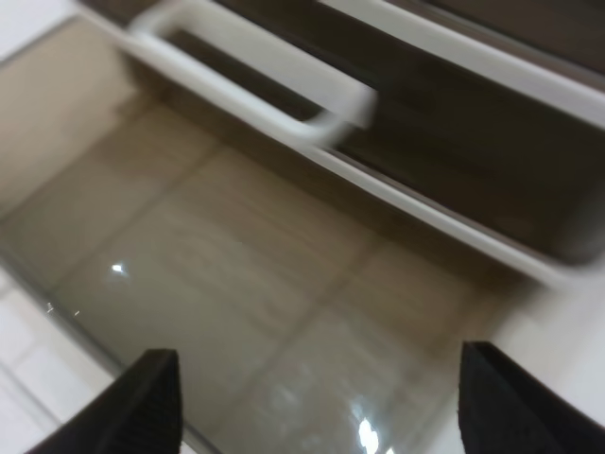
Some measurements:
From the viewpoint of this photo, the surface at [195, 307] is 33.6 cm away.
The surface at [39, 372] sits 31.8 cm from the camera.
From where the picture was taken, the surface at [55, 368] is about 31.9 cm away.
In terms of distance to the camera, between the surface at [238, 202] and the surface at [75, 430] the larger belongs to the surface at [238, 202].
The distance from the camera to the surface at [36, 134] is 39.2 cm.
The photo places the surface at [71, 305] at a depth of 33.6 cm.
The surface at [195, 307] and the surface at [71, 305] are 7.1 cm apart.
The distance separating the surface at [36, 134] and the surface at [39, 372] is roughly 16.3 cm.
